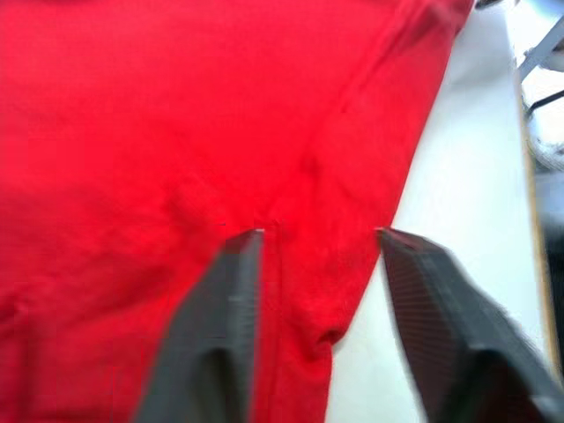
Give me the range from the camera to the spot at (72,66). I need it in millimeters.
199 millimeters or so.
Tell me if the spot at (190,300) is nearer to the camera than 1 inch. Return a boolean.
false
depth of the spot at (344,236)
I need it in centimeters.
Roughly 14.3 centimeters.
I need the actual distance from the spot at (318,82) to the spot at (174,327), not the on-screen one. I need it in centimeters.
Around 16.5 centimeters, point to point.
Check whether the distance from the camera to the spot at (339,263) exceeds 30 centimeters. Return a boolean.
false
